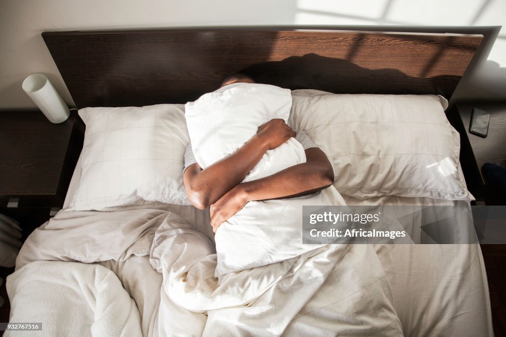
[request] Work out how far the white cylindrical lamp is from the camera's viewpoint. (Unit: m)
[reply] 1.56
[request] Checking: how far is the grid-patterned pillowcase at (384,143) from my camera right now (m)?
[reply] 1.42
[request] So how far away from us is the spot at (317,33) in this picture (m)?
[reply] 1.42
